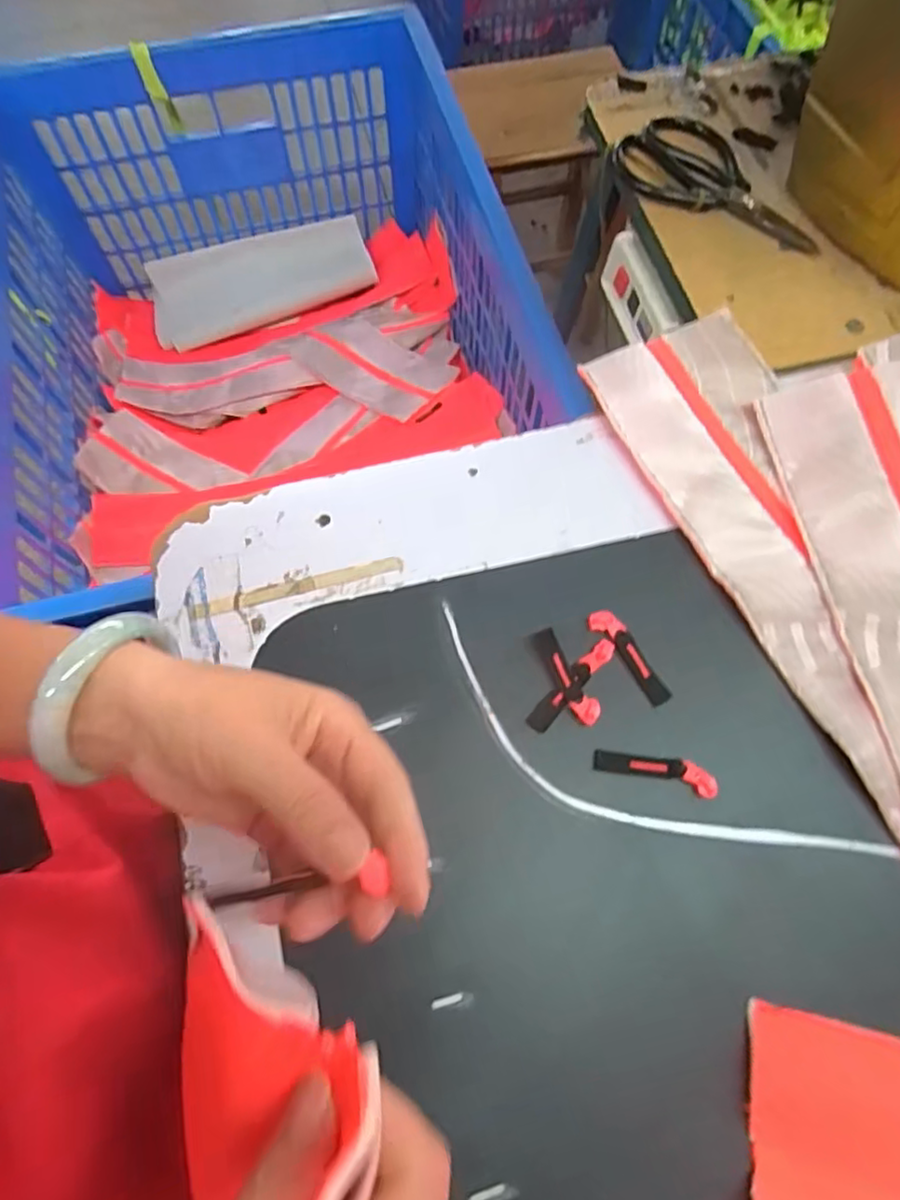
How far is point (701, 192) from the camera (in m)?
0.518
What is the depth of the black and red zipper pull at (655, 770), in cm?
35.9
